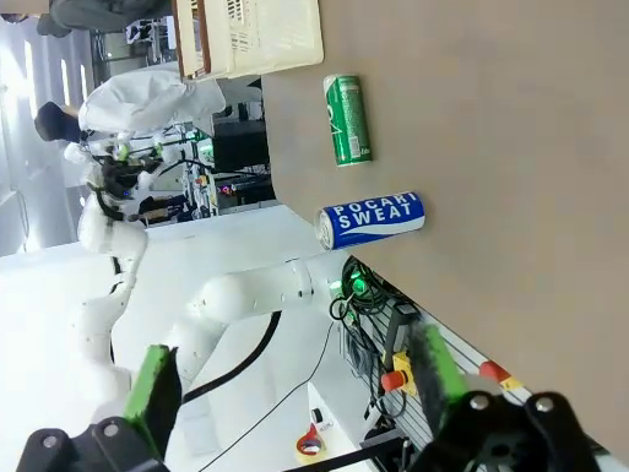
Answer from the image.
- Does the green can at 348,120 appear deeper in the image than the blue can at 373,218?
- Yes
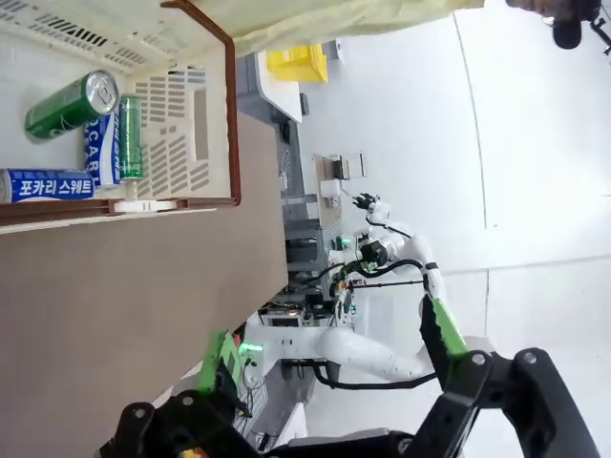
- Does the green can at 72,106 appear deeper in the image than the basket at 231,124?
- No
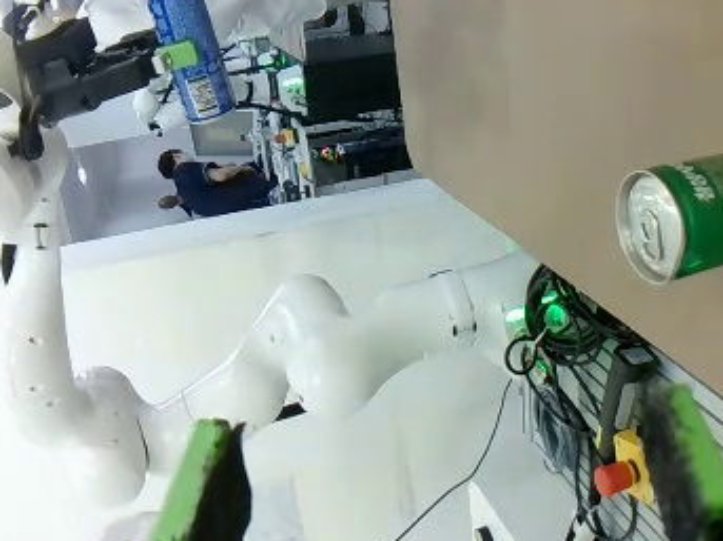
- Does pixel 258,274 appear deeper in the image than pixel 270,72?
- No
